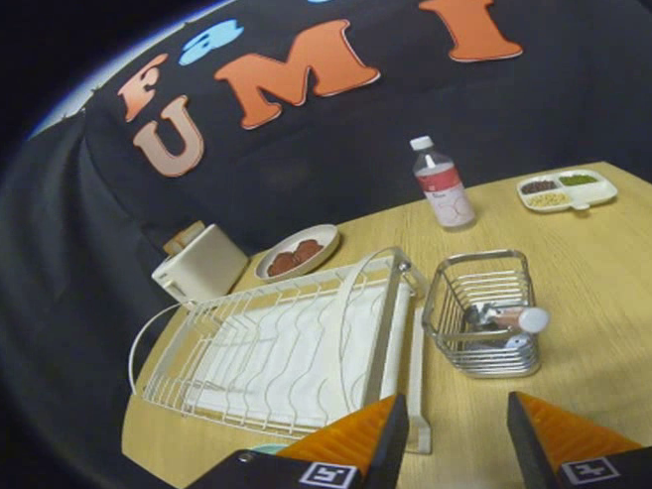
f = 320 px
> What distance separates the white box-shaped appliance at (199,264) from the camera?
approximately 0.673 metres
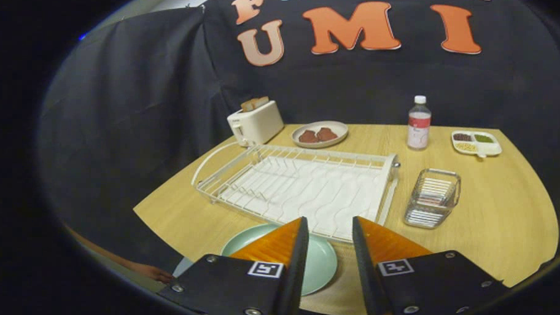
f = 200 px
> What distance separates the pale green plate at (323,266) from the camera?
approximately 0.267 metres
